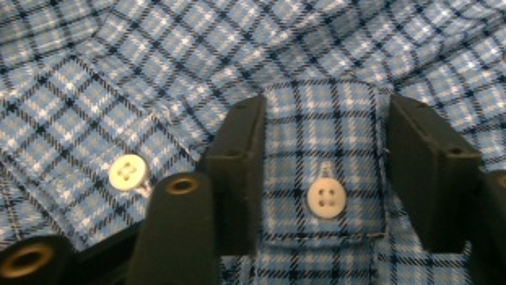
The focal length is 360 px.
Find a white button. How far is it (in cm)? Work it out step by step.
Pixel: (326, 197)
Endpoints: (324, 215), (329, 180)
Apparent span = sqrt((329 - 324)**2 + (215 - 180)**2) = 35 px
Physical span ~ 1.0 cm
Distance = focal length * physical span / apparent span = 360 * 1.0 / 35 = 10.3 cm
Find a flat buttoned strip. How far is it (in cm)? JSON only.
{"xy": [321, 116], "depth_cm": 10.7}
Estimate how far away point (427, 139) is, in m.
0.074
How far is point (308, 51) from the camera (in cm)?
12.0
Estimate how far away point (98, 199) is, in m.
0.095
